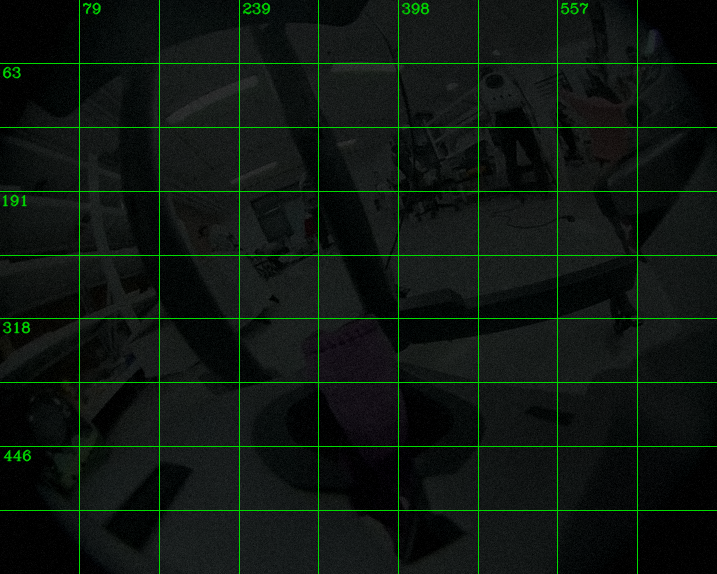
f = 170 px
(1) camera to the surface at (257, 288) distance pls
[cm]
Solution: 92.4 centimetres
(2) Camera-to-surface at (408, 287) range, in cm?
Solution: 60.7 centimetres
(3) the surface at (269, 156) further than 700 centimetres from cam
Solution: no
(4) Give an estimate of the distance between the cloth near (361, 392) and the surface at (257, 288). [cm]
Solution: 105.8 centimetres
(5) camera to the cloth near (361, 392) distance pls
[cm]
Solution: 7.0 centimetres
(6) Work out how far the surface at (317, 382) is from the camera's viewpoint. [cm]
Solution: 7.4 centimetres
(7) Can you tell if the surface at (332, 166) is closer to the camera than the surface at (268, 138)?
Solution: yes
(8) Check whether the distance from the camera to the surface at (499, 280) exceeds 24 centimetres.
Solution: yes
